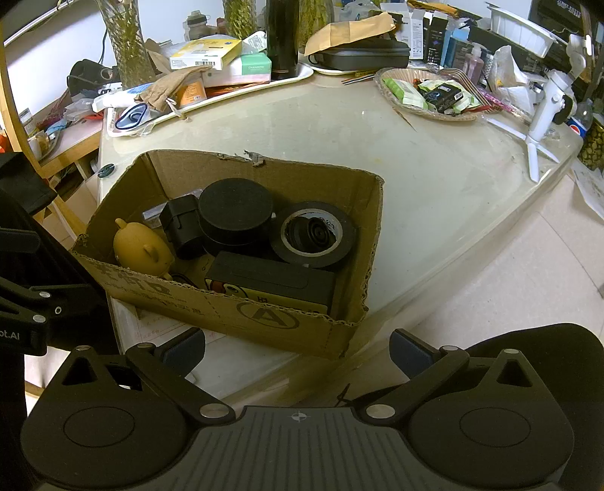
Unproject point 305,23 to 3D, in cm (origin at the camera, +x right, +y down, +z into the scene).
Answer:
(1.9, -63.0, 55.0)

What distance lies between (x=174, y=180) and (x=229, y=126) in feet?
0.59

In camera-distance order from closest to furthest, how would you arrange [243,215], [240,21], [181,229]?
[243,215] < [181,229] < [240,21]

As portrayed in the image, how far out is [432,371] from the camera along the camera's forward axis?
71 millimetres

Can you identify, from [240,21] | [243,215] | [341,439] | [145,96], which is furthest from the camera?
[240,21]

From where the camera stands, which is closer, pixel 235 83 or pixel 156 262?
pixel 156 262

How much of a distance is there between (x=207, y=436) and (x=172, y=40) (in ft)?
3.81

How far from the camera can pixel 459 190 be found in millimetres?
324

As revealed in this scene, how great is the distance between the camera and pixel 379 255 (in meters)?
0.27

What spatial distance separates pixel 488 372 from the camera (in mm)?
63

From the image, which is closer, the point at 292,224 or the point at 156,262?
the point at 156,262

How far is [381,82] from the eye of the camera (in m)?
0.46

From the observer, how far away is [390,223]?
289 mm

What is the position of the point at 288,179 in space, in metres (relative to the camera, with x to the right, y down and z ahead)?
(-0.009, -0.072, 0.242)

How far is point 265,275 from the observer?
0.599 ft

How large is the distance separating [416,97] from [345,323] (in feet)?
1.52

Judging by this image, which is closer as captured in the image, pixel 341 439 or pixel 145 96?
pixel 341 439

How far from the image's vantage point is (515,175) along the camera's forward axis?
355 mm

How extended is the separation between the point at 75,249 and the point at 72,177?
78.8 cm

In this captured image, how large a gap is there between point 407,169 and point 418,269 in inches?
6.19

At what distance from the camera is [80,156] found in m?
0.60

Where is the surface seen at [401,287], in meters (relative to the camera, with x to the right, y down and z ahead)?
(0.094, 0.023, 0.248)

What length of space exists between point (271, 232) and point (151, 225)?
0.12 m
